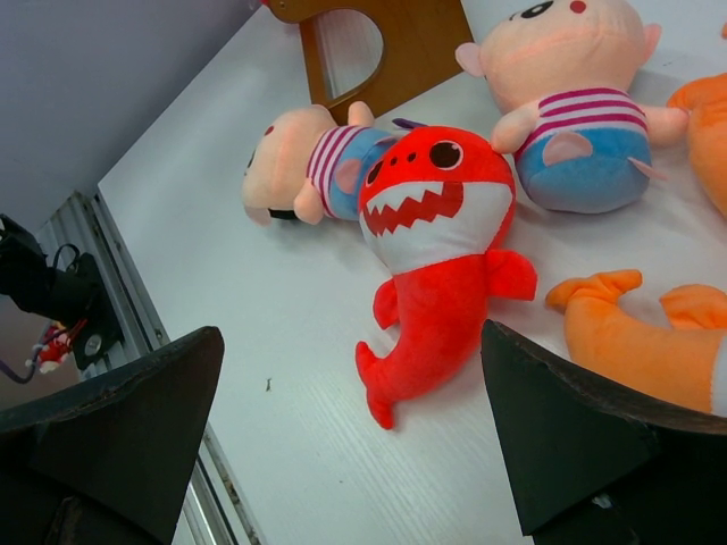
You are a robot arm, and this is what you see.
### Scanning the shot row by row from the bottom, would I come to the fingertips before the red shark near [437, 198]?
Yes.

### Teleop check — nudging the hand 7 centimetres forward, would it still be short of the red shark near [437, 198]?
yes

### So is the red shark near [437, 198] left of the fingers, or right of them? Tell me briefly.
I'd say right.

